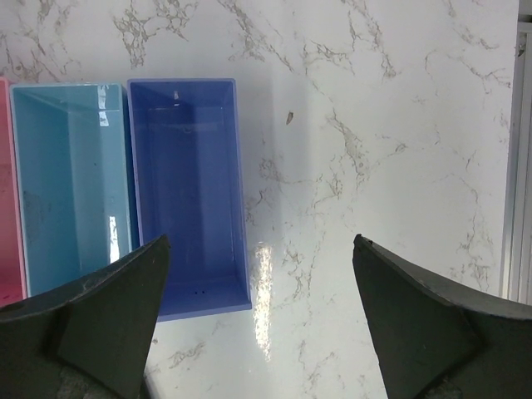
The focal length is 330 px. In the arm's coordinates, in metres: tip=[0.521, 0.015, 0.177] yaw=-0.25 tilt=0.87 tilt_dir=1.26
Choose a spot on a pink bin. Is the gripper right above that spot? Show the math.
Pink bin: pixel (12, 257)
Going straight down, the gripper lands at: (248, 223)
Gap right in the picture ≈ -0.214 m
Gap up in the picture ≈ -0.029 m
Picture right, in the arm's axes = (cos(yaw), sin(yaw)) = (cos(-0.25), sin(-0.25)) = (0.969, -0.247)
Picture up, in the arm's axes = (-sin(yaw), cos(yaw)) = (0.247, 0.969)
Move = gap right × picture right + gap up × picture up = -0.214 × (0.969, -0.247) + (-0.029) × (0.247, 0.969) = (-0.215, 0.025) m
Goal = tip + move = (0.521, 0.015) + (-0.215, 0.025) = (0.306, 0.040) m
Length of the move = √((-0.215)² + 0.025²) = 0.216 m
Lined up (within 0.02 m)? 0.216 ≥ 0.02, so no
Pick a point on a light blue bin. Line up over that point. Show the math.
Light blue bin: pixel (72, 145)
Going straight down, the gripper lands at: (248, 223)
Gap right in the picture ≈ -0.158 m
Gap up in the picture ≈ 0.071 m
Picture right, in the arm's axes = (cos(yaw), sin(yaw)) = (cos(-0.25), sin(-0.25)) = (0.969, -0.247)
Picture up, in the arm's axes = (-sin(yaw), cos(yaw)) = (0.247, 0.969)
Move = gap right × picture right + gap up × picture up = -0.158 × (0.969, -0.247) + 0.071 × (0.247, 0.969) = (-0.136, 0.108) m
Goal = tip + move = (0.521, 0.015) + (-0.136, 0.108) = (0.385, 0.123) m
Length of the move = √((-0.136)² + 0.108²) = 0.174 m
Lined up to begin with (within 0.02 m)? 0.174 ≥ 0.02, so no
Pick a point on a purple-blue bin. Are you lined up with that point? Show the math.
Purple-blue bin: pixel (184, 118)
Going straight down, the gripper lands at: (248, 223)
Gap right in the picture ≈ -0.059 m
Gap up in the picture ≈ 0.096 m
Picture right, in the arm's axes = (cos(yaw), sin(yaw)) = (cos(-0.25), sin(-0.25)) = (0.969, -0.247)
Picture up, in the arm's axes = (-sin(yaw), cos(yaw)) = (0.247, 0.969)
Move = gap right × picture right + gap up × picture up = -0.059 × (0.969, -0.247) + 0.096 × (0.247, 0.969) = (-0.033, 0.108) m
Goal = tip + move = (0.521, 0.015) + (-0.033, 0.108) = (0.488, 0.123) m
Length of the move = √((-0.033)² + 0.108²) = 0.113 m
Lined up (within 0.02 m)? 0.113 ≥ 0.02, so no
